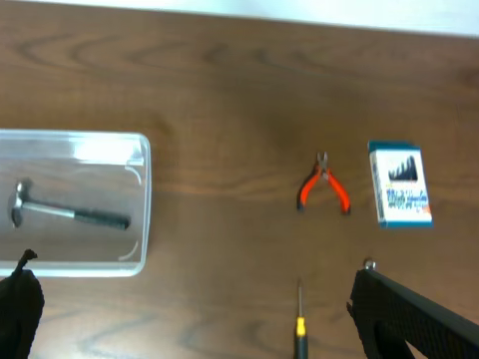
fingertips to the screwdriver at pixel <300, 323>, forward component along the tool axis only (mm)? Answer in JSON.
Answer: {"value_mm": 268}
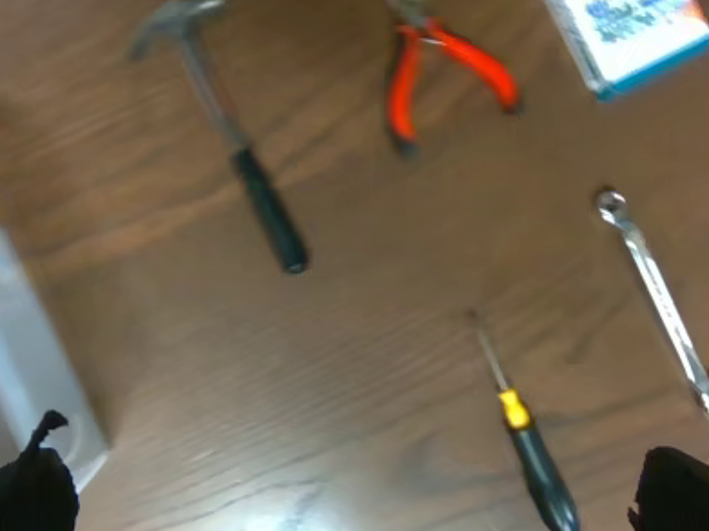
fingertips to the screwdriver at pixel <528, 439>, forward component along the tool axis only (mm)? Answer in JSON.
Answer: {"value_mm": 220}
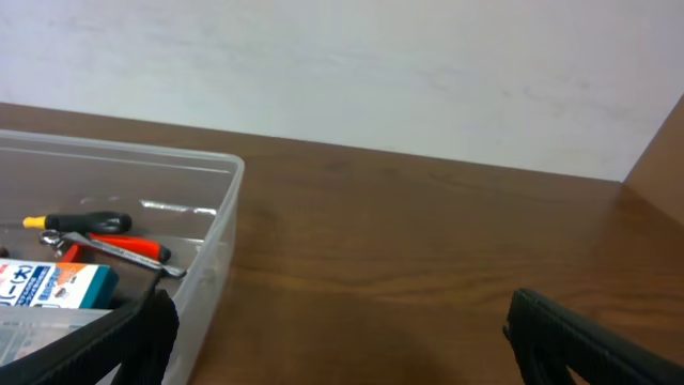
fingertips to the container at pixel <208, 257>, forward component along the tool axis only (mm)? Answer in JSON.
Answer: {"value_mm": 110}
